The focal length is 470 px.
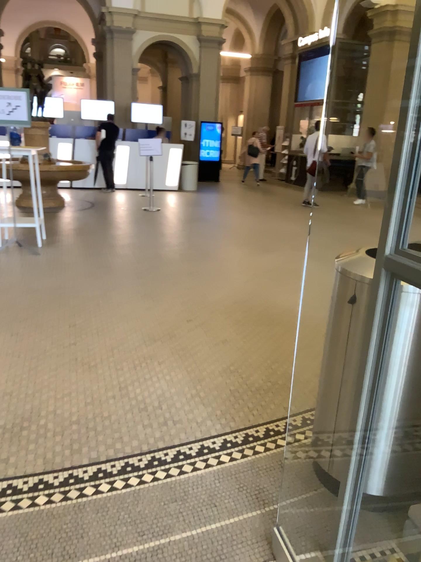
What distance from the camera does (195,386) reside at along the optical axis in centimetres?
282

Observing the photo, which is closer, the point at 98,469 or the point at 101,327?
the point at 98,469

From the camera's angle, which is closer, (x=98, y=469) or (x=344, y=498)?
(x=344, y=498)

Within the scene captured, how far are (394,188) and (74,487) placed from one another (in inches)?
67.4

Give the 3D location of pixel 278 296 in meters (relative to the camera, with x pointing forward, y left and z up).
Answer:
(4.45, -0.64, -0.16)

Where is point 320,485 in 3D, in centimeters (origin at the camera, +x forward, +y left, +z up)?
(207, -48, -91)

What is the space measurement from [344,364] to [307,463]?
0.63 metres

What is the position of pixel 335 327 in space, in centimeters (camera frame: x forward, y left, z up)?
(196, -52, -20)

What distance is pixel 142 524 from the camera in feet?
5.90

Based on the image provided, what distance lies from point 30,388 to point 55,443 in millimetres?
563

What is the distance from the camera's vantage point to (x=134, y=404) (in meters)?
2.60

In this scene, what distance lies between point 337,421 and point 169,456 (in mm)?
795

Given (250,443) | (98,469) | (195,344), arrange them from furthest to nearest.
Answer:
(195,344), (250,443), (98,469)

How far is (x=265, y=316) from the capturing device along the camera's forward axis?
3971 mm

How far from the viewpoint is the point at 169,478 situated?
6.76 feet

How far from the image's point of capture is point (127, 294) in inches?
170

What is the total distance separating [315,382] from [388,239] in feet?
5.70

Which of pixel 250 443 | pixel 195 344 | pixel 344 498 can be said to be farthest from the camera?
pixel 195 344

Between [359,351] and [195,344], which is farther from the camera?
[195,344]

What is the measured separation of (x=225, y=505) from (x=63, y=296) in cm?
274

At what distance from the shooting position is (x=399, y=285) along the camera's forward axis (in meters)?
1.54

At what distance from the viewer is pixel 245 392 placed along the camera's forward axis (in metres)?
2.77

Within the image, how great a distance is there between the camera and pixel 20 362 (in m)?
2.99
